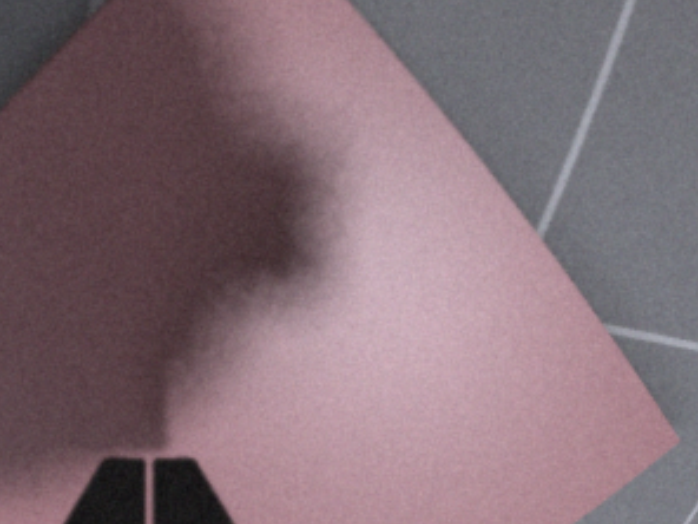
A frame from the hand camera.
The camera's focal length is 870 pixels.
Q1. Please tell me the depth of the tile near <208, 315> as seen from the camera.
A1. 10.2 centimetres

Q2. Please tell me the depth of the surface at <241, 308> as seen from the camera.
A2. 10.3 centimetres

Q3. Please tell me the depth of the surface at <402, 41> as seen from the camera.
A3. 9.5 centimetres

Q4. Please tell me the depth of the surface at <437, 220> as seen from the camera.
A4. 10.4 centimetres

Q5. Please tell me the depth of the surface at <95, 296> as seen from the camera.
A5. 9.7 centimetres

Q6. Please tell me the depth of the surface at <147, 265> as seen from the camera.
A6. 9.7 centimetres

